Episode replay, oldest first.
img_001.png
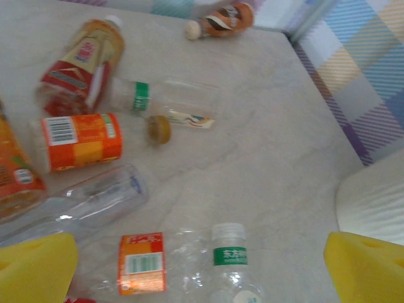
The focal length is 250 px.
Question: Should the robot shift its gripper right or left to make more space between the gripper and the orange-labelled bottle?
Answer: right

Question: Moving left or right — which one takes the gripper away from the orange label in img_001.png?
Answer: right

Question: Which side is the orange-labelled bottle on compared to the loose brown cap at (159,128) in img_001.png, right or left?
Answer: left

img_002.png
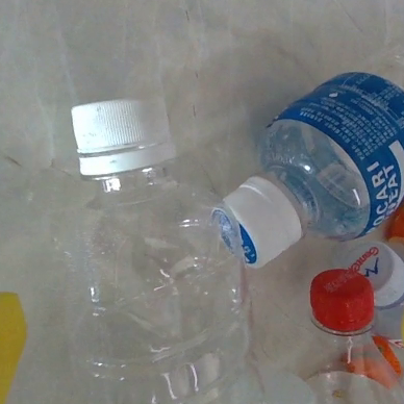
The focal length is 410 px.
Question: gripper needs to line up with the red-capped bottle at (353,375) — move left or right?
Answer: right

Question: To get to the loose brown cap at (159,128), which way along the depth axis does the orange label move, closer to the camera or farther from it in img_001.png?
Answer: farther

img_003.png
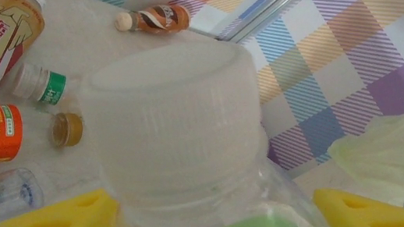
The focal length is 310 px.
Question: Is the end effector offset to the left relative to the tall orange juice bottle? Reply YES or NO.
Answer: NO

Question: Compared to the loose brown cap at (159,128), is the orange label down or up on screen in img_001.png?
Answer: down

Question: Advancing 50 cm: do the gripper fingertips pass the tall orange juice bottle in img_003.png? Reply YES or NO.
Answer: YES

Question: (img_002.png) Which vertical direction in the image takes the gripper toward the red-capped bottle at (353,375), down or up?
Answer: down

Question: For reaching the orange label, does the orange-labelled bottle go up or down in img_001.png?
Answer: down

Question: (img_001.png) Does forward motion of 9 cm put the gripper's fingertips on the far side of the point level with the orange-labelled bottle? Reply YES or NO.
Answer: NO

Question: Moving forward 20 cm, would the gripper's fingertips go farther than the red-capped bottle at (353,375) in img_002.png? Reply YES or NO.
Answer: YES

